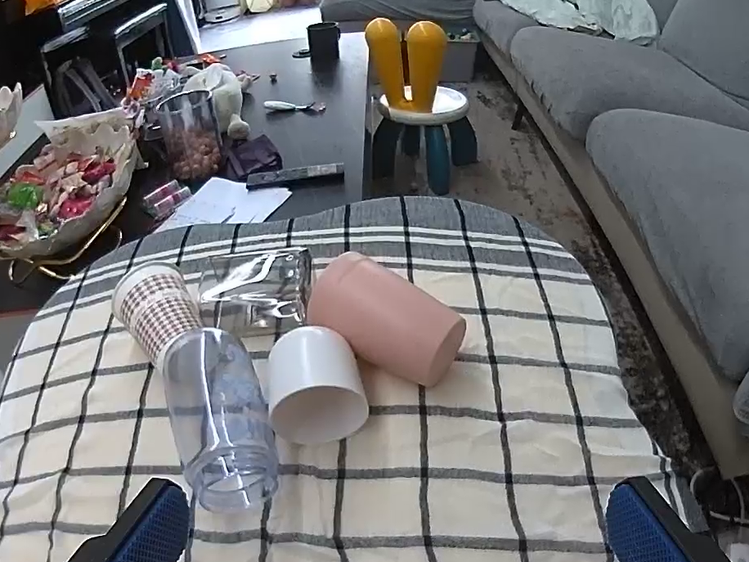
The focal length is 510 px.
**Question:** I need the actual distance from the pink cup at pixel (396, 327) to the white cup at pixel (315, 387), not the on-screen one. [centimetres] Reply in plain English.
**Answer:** The straight-line distance between the pink cup at pixel (396, 327) and the white cup at pixel (315, 387) is 7.6 centimetres.

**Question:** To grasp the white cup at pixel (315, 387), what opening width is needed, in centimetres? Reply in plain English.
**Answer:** The width across the white cup at pixel (315, 387) works out to 6.2 centimetres.

